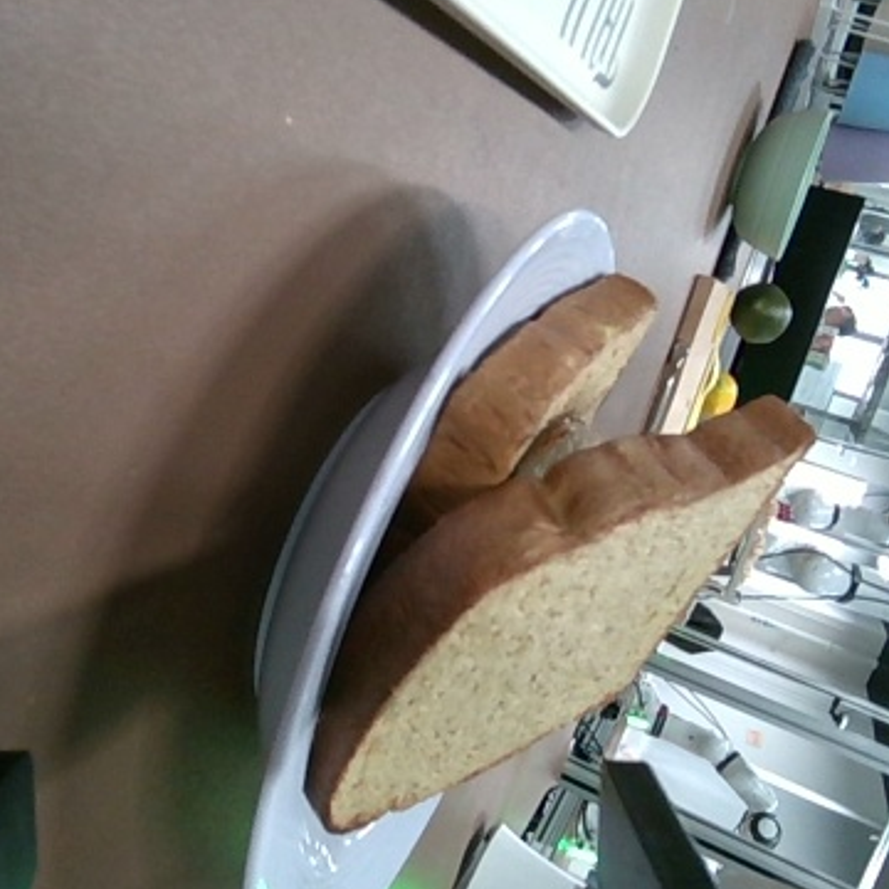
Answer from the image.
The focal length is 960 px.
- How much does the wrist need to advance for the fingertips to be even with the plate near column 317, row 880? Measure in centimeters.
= 7.1
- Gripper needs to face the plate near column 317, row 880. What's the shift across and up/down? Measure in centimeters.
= 0.5 left / 5.3 down
